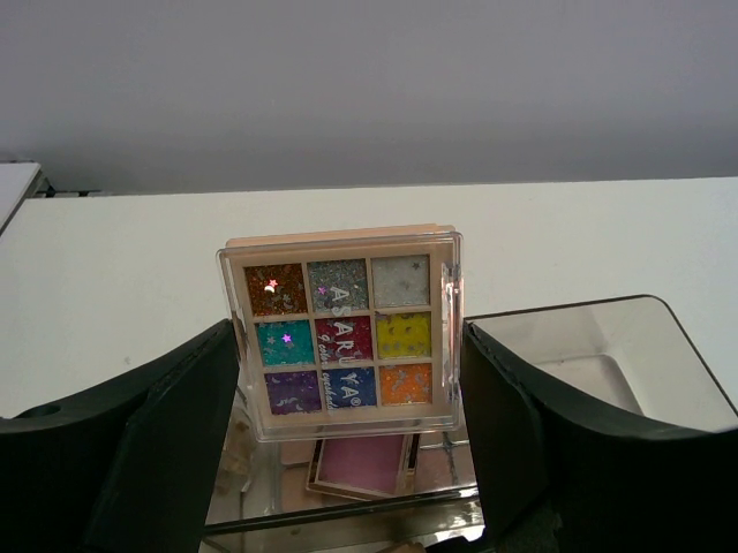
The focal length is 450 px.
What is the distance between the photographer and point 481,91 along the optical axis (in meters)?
0.36

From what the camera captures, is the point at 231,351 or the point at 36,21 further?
the point at 36,21

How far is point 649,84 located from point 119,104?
1.400 ft

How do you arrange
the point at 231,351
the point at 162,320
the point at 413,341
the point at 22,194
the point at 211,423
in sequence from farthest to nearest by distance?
the point at 22,194 > the point at 162,320 > the point at 413,341 > the point at 231,351 > the point at 211,423

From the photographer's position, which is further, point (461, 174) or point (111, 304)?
point (461, 174)

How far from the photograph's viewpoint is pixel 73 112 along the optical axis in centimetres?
36.6

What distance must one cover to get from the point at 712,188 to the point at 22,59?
0.55 meters

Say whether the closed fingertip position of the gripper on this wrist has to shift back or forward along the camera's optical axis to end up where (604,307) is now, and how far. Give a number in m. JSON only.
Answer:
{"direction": "forward", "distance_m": 0.077}

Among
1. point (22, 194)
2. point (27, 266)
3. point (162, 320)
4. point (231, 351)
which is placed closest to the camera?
point (231, 351)

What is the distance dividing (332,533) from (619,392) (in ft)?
0.59

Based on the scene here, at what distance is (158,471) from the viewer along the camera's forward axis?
0.06 m

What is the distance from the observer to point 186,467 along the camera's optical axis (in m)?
0.07

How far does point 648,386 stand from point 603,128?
239 millimetres

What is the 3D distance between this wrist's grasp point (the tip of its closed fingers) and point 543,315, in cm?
12.2

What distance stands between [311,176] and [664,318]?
303 mm

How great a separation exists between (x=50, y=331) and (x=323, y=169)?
246 mm

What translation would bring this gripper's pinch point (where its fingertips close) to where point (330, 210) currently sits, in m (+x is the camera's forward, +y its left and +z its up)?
(0.210, 0.025, 0.075)

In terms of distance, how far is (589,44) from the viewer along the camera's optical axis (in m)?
0.33

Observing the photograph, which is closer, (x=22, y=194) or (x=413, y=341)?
(x=413, y=341)

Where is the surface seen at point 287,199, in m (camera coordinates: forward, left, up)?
(0.369, 0.067, 0.068)

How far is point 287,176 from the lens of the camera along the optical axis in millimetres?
418

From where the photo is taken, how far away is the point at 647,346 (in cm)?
24.2

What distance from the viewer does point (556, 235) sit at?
13.29 inches

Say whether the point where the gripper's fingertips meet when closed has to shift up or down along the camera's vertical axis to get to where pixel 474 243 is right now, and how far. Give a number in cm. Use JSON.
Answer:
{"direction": "up", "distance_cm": 4.6}

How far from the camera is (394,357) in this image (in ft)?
0.45

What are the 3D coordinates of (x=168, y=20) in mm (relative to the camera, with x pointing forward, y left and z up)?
(314, 141, 185)

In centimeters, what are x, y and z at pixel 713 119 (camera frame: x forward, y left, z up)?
(38.1, -29.4, 14.0)
